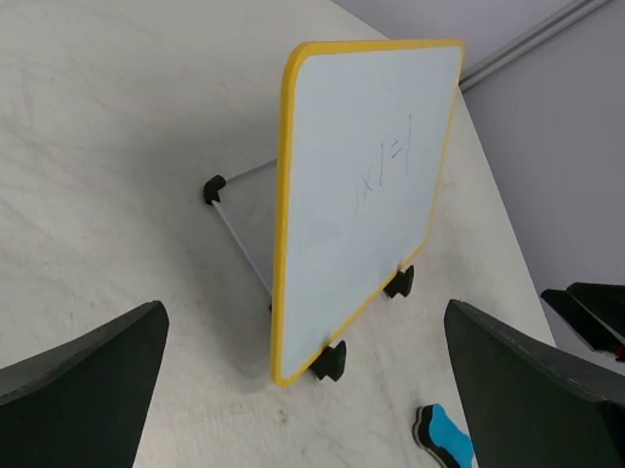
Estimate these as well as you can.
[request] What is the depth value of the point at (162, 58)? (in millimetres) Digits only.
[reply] 386
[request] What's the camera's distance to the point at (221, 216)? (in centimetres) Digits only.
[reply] 36.5
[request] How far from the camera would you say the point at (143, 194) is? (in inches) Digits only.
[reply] 12.7
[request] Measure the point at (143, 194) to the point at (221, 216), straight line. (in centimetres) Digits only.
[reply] 6.3
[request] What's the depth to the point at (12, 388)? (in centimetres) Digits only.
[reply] 7.9
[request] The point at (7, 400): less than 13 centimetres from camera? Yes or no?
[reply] Yes
